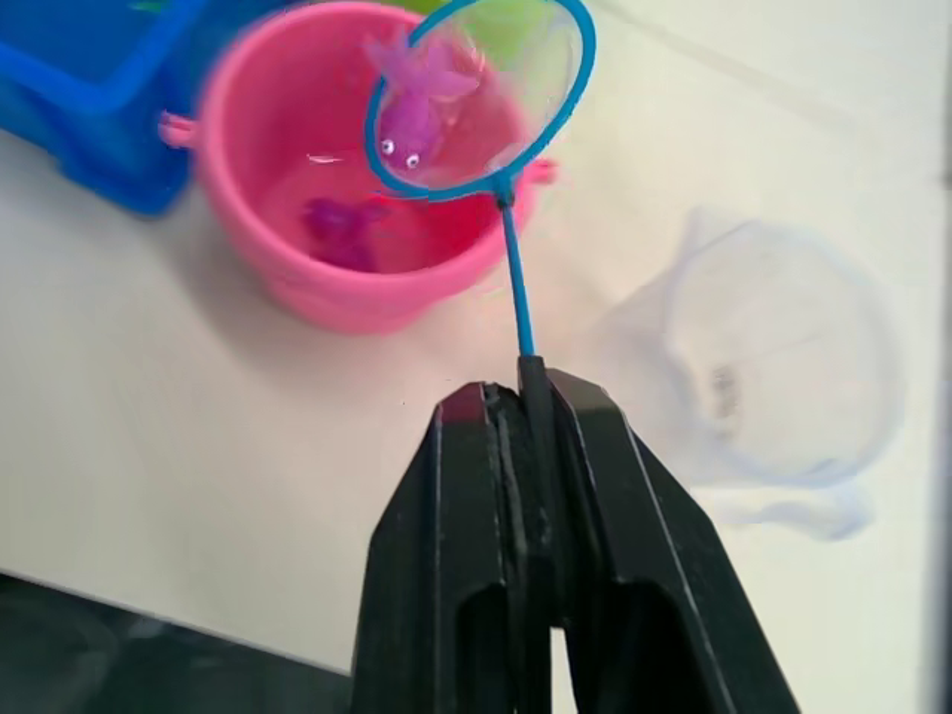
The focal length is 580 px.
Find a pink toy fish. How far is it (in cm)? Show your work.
Location: (421, 78)
Opposite edges: (385, 104), (472, 92)
Apparent span = √((472 − 385)² + (104 − 92)²) = 88 px
True span ≈ 3.0 cm
Depth = focal length × true span / apparent span = 580 × 3.0 / 88 = 19.8 cm
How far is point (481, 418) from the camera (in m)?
0.074
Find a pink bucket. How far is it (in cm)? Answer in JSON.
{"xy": [253, 119], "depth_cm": 23.4}
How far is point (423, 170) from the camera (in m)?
0.198
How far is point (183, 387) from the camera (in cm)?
26.1
